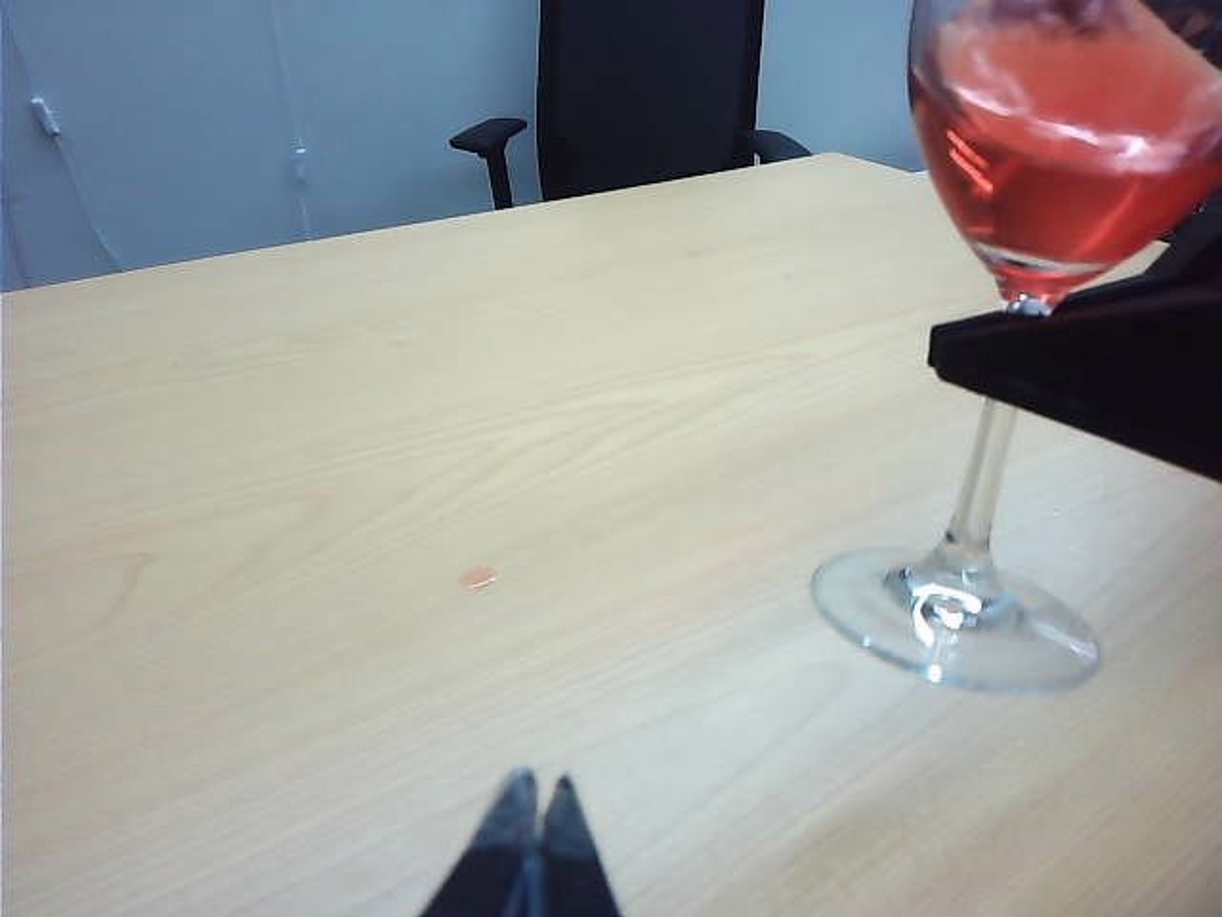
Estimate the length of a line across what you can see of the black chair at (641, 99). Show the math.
Physical span ≈ 44.5 cm
Endpoints: (537, 99), (755, 99)
Apparent span = 755 − 537 = 218 px
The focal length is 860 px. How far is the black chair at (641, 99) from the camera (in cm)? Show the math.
Depth = focal length × physical span ÷ apparent span = 860 × 44.5 ÷ 218 = 175.6 cm
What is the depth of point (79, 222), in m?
1.572
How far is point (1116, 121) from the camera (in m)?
0.161
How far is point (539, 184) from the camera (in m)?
1.976
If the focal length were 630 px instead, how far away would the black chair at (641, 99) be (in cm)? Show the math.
Depth = focal length × physical span ÷ apparent span = 630 × 44.5 ÷ 218 = 128.6 cm
